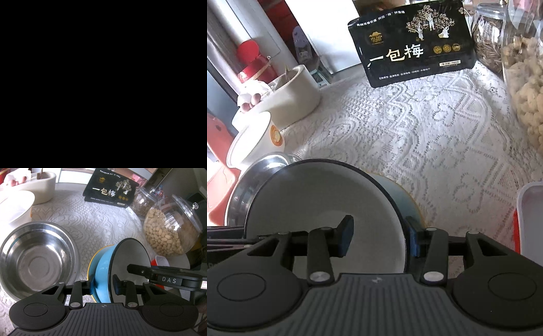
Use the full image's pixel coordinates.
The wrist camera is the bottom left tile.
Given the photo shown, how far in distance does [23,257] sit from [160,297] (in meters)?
0.252

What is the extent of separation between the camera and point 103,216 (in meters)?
0.354

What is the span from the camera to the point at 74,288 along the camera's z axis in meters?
0.084

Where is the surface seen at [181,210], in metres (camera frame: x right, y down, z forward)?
(0.301, -0.164, 0.256)

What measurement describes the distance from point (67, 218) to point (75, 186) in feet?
4.321

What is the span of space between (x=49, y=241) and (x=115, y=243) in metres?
0.201

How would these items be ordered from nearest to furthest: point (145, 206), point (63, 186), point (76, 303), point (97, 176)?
point (76, 303) < point (97, 176) < point (145, 206) < point (63, 186)

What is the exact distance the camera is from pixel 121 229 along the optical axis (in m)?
0.363

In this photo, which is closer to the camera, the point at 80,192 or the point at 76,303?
the point at 76,303

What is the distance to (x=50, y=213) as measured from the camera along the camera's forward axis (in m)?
0.266

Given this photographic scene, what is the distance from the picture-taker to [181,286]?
91 millimetres

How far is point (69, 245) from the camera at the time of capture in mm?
185

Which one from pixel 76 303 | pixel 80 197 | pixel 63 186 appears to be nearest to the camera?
pixel 76 303

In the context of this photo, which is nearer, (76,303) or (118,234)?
(76,303)

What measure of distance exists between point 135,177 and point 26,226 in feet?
7.264

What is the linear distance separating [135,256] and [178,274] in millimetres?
107

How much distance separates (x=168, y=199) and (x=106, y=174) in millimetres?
272

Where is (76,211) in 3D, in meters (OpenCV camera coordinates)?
(-0.098, -0.149, 0.315)

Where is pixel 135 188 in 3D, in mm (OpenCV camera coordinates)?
(160, -324, 388)

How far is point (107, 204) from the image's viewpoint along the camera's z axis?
0.409 meters

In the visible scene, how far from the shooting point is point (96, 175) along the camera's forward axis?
284mm

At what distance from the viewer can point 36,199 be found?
0.237 meters

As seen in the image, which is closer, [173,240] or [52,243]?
[52,243]
